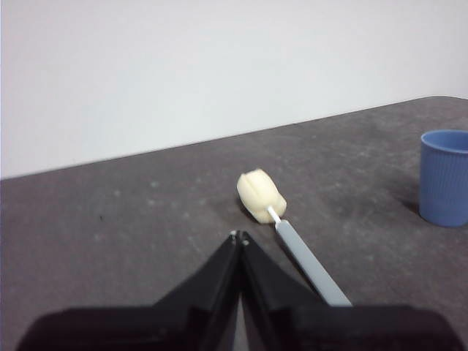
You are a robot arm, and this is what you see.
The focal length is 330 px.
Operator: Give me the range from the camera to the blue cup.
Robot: 40.4 centimetres
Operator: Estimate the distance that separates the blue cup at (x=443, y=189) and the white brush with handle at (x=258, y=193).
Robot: 22.6 centimetres
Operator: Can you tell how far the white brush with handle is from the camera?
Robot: 45.3 centimetres
